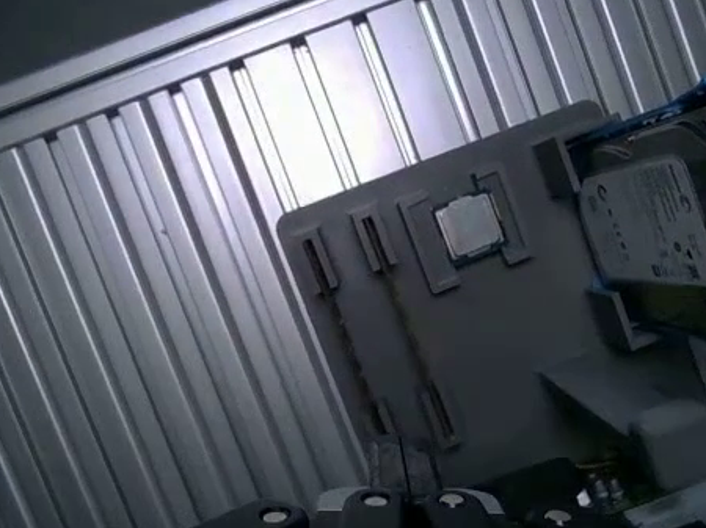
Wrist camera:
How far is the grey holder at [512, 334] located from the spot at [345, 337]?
approximately 10.0 cm
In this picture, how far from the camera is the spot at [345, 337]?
approximately 37.1 cm
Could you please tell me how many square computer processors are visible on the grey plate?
There is one square computer processor visible on the grey plate.
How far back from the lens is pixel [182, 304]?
approximately 37.6 cm
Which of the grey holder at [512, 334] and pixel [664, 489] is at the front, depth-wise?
pixel [664, 489]
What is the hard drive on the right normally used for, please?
Storing computer data
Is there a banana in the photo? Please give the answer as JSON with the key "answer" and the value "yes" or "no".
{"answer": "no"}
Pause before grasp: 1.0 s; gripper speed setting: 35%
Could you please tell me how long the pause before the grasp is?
The pause before the grasp is 1.0 s.
